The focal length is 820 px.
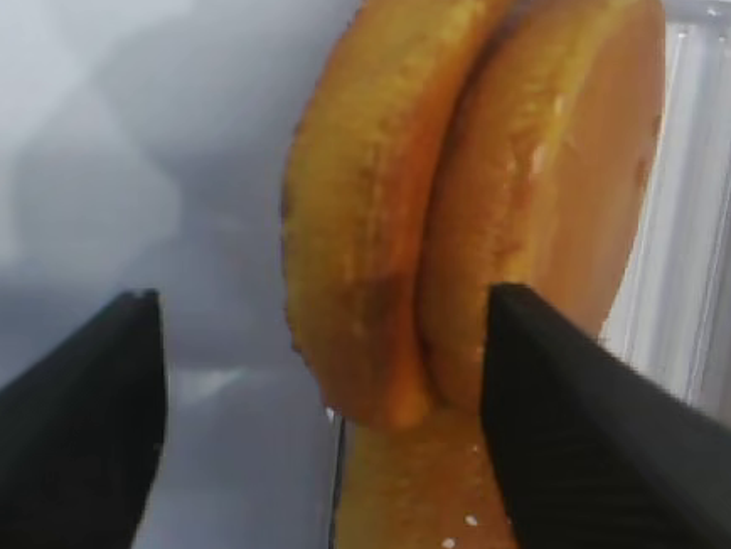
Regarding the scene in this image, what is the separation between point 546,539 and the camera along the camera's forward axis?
10.2cm

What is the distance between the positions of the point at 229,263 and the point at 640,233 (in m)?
0.118

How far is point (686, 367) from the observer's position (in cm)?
25.9

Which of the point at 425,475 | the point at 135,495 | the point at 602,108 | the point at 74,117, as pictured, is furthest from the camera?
the point at 74,117

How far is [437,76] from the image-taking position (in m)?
0.137

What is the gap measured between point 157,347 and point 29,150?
11.2cm

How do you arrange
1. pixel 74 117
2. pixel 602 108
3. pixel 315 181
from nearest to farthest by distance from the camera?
pixel 315 181, pixel 602 108, pixel 74 117

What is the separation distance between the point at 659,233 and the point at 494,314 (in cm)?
14.4

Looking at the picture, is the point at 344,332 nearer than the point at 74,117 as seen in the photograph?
Yes

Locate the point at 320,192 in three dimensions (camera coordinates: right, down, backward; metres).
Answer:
(-0.007, -0.013, -0.134)

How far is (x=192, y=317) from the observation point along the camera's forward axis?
22.6 cm

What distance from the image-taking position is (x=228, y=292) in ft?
0.741

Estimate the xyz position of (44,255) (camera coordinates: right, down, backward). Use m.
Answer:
(-0.084, -0.005, -0.213)

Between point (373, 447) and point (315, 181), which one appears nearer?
point (315, 181)

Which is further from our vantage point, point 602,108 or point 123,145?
point 123,145

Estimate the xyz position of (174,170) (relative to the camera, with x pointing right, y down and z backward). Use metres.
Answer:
(-0.050, -0.027, -0.213)

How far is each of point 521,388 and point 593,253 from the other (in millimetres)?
84

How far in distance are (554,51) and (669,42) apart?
9.9cm

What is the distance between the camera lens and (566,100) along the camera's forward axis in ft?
0.469

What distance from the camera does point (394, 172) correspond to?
13.2cm

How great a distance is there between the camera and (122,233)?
21.5cm

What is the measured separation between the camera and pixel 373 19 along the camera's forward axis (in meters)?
0.142

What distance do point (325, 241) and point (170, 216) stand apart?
0.093 metres
